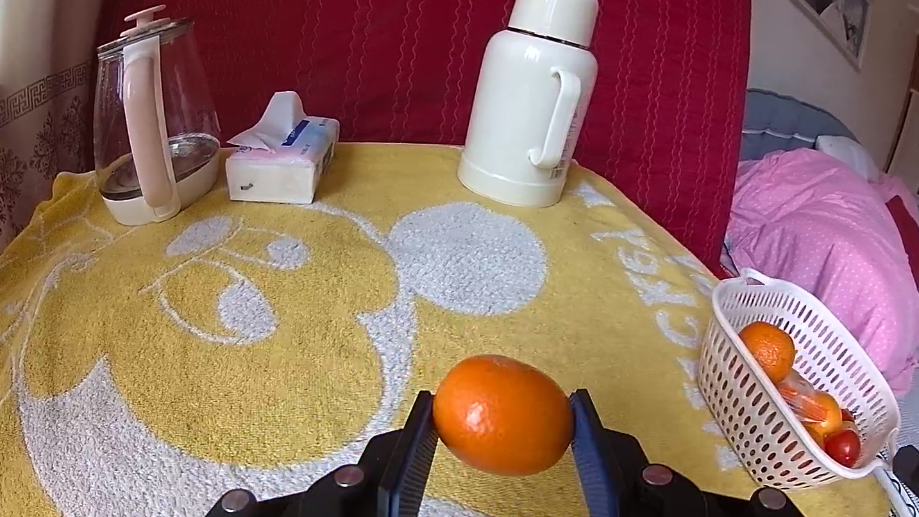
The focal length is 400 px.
Is the orange @ (501, 415)'s width under 20 millimeters? Answer: no
For this image, determine the depth of the tissue pack @ (280, 161). No need to be exact. Answer: around 301 millimeters
What's nearer the camera in this picture, the orange @ (501, 415) or the yellow cloth @ (184, 358)? Answer: the orange
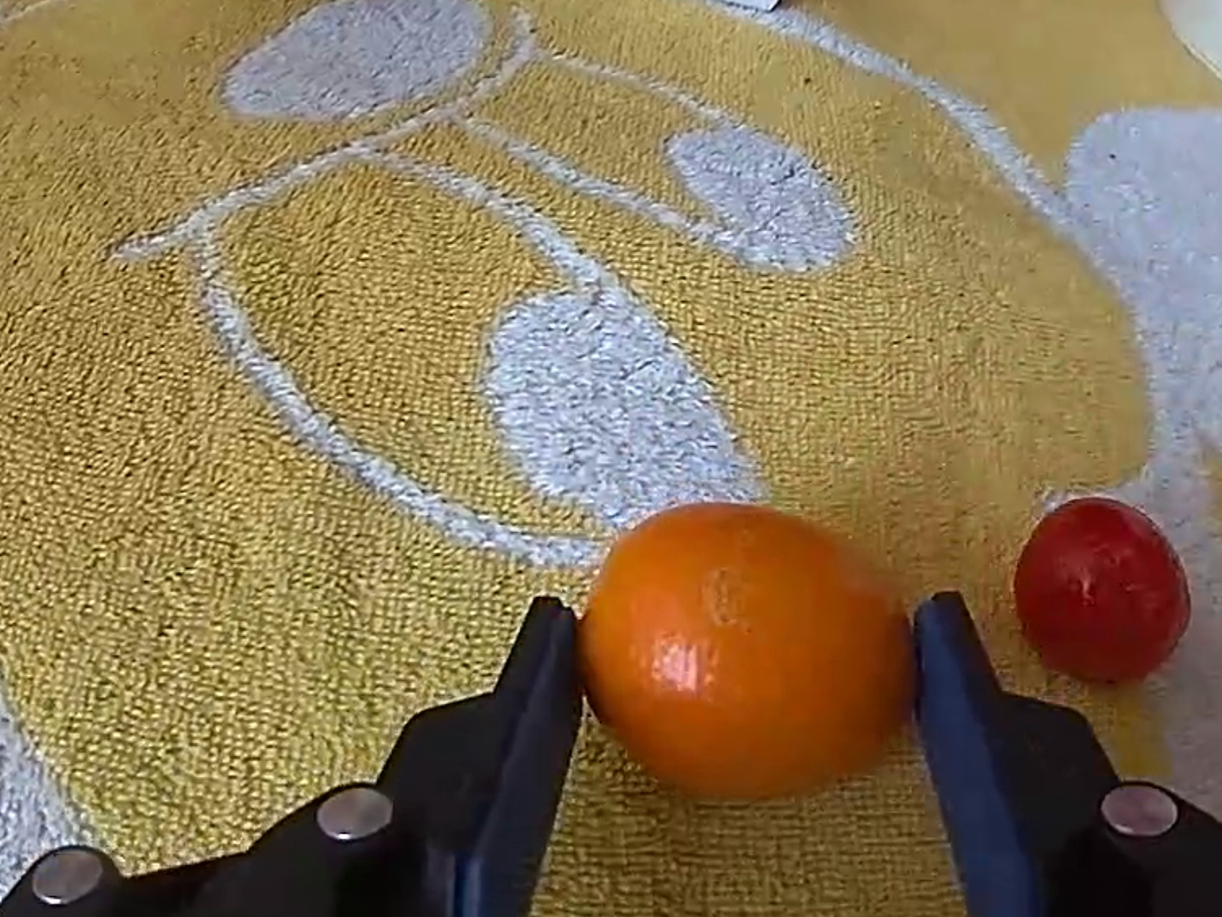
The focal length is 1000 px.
For this image, determine the depth of the orange @ (741, 646). No need to be exact. Answer: around 101 millimeters
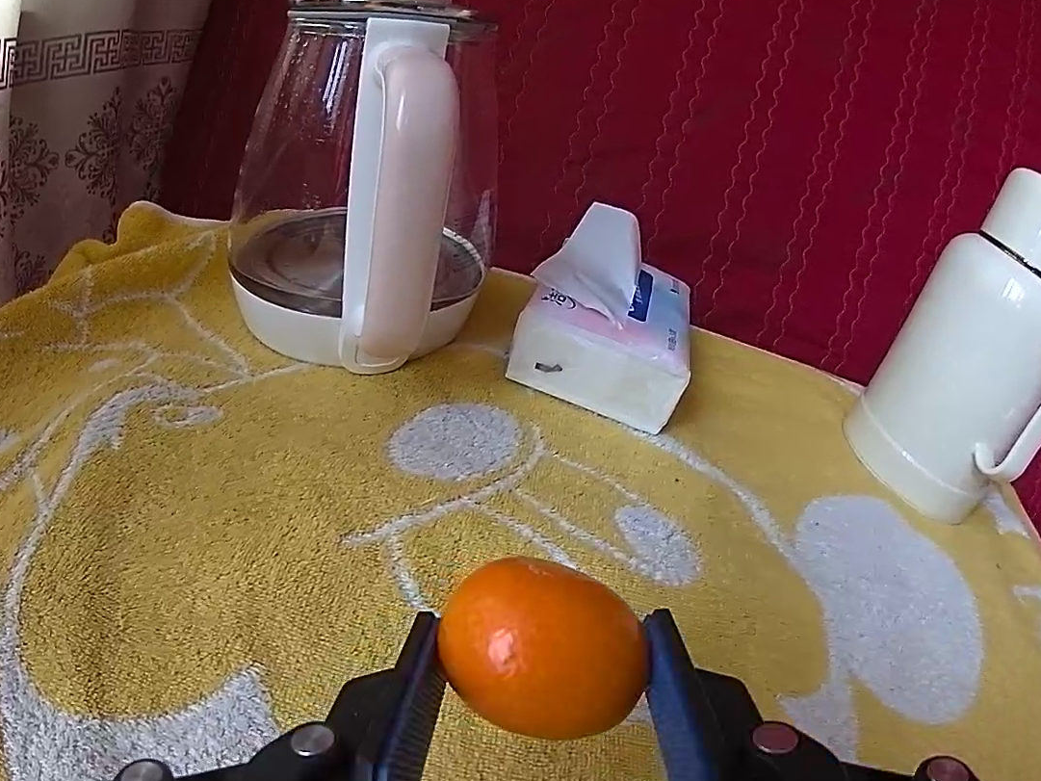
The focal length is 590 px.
For this image, determine the depth of the orange @ (540, 649). No need to be exact. Answer: around 100 millimeters
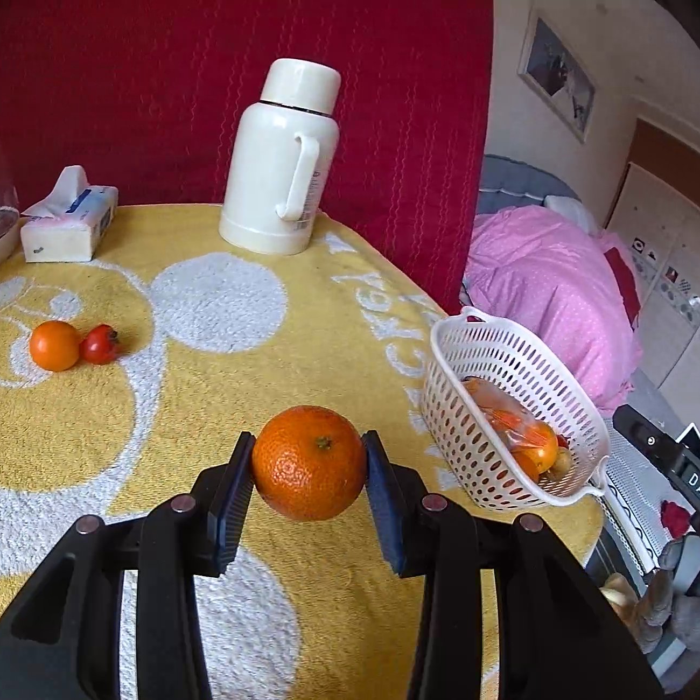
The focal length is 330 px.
For this image, determine the depth of the small red fruit @ (100, 348). No need to be exact. Answer: around 199 millimeters
